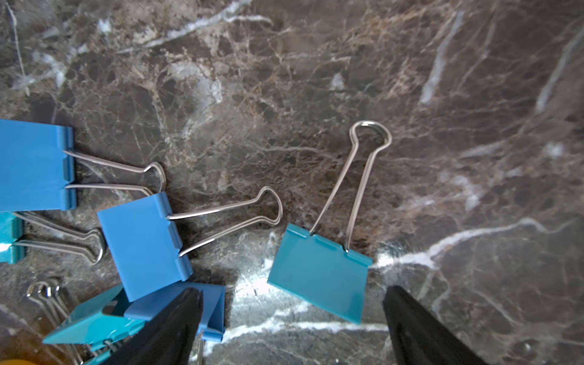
(1) left or right: gripper position relative to the teal clip at column 96, row 323 in the image?
a) left b) right
Solution: b)
(2) the spot where the teal clip at column 96, row 323 is: what camera-relative move (left/right, up/down, forward/back) gets the blue clip at column 147, row 307 there?
a) left: 37 mm, down: 14 mm, forward: 8 mm b) right: 37 mm, down: 14 mm, forward: 8 mm
Solution: a)
